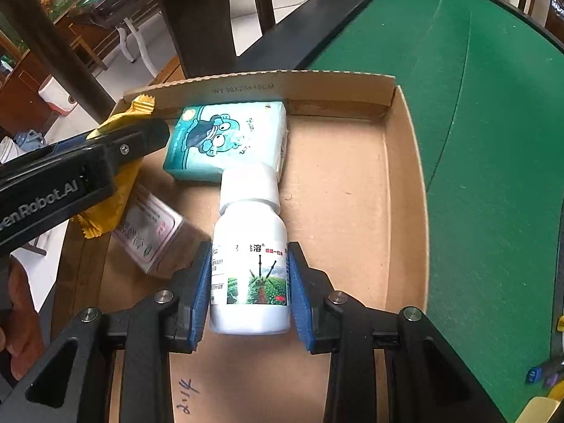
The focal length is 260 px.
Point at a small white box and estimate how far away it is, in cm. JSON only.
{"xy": [158, 237], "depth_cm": 12.6}
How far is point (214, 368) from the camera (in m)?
0.12
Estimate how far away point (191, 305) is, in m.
0.07
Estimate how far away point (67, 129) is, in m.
1.77
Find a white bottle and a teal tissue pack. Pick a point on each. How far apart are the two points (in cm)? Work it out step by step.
White bottle: at (249, 299), depth ≈ 8.9 cm
Teal tissue pack: at (212, 139), depth ≈ 16.2 cm
Gap in the image plane ≈ 7.6 cm
Depth gap = 16.2 - 8.9 = 7.3 cm
Distance = √(gap in the image plane² + depth gap²) = √(7.6² + 7.3²) = 10.5 cm
